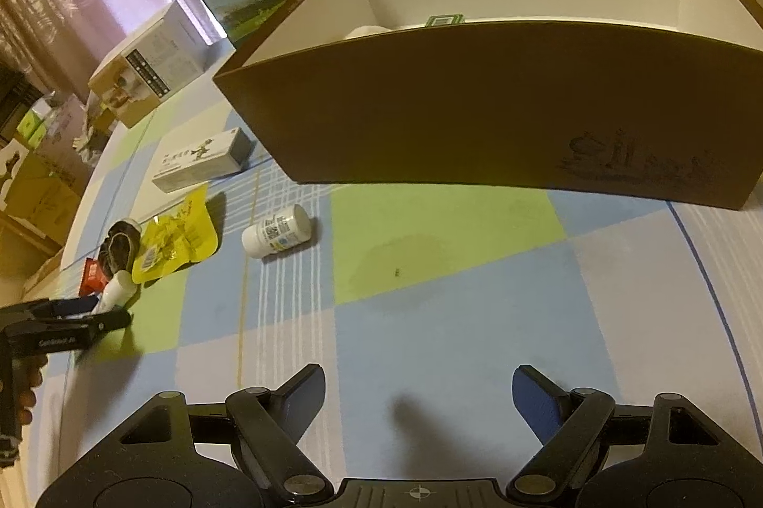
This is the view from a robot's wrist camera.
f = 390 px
Not the length, the width: how wide is the bottle at pixel column 277, row 231? (in centimeters) A rough figure will do. Answer: roughly 3 cm
Which sits in front relative to the camera, the tube at pixel column 117, row 290 or the brown box at pixel column 515, row 109? Answer: The brown box is nearer the lens.
Measure the tube at pixel column 117, row 290 to the bottle at pixel column 277, row 231, straight line. (in centimeters) A rough figure will do. Answer: Around 20 cm, point to point.
